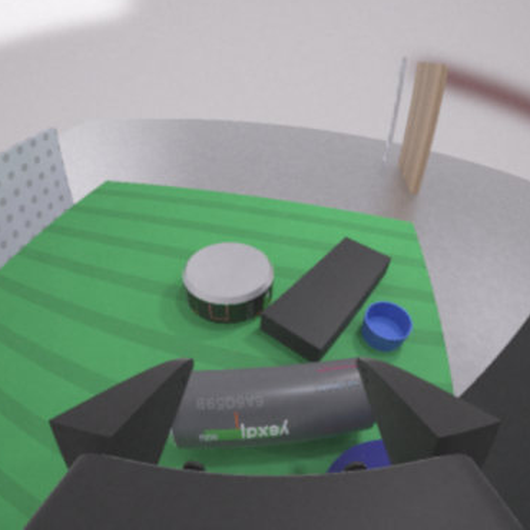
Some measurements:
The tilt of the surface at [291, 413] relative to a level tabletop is 36°.
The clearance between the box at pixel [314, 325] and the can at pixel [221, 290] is 9 millimetres.
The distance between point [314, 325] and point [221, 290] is 83 millimetres.
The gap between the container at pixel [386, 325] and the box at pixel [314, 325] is 9 millimetres.
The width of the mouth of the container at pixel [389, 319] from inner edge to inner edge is 43 millimetres.
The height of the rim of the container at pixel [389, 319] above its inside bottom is 18 millimetres.
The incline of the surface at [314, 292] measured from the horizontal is 0°.
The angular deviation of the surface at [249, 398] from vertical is 77°.
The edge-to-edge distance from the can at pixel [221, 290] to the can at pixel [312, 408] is 64 millimetres.
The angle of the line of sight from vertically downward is 50°.
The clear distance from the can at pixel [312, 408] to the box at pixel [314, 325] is 17 millimetres.
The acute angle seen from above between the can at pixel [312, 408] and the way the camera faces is 82°.
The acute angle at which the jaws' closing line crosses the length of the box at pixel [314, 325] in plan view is 52°.
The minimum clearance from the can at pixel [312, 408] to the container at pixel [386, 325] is 42 millimetres.
